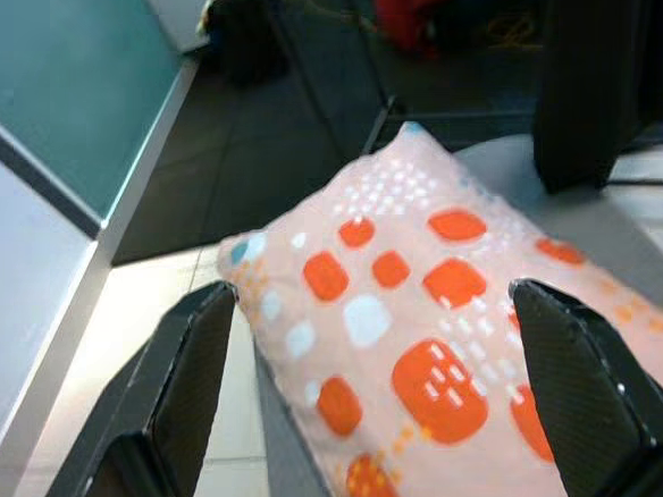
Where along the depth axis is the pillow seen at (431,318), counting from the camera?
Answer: Looks like 44.1 centimetres.
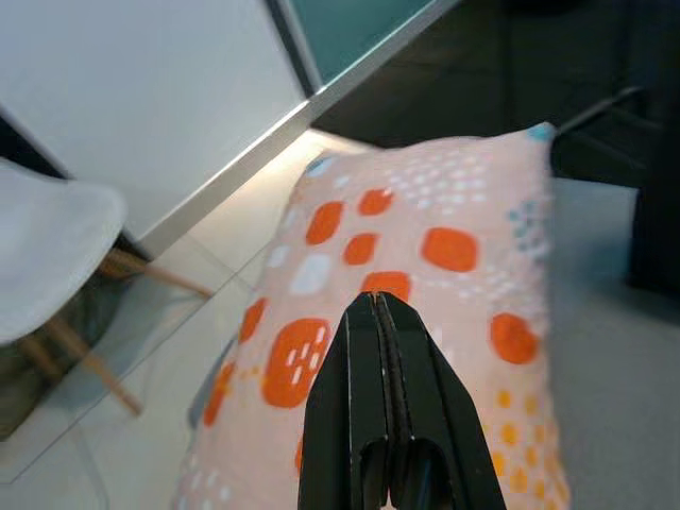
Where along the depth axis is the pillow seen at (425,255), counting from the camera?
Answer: Looks like 43.3 centimetres.
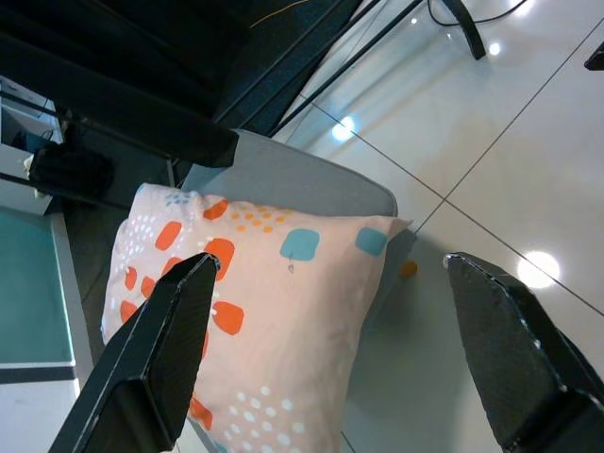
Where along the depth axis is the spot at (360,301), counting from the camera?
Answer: Looks like 49.1 centimetres.
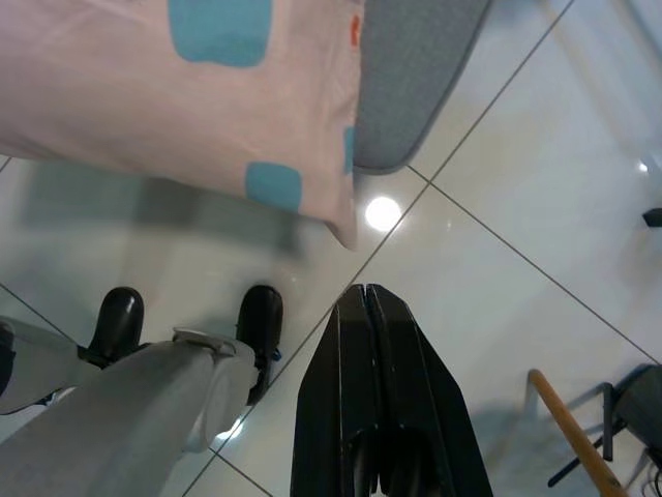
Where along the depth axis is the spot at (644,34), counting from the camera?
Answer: Looks like 67.0 centimetres.
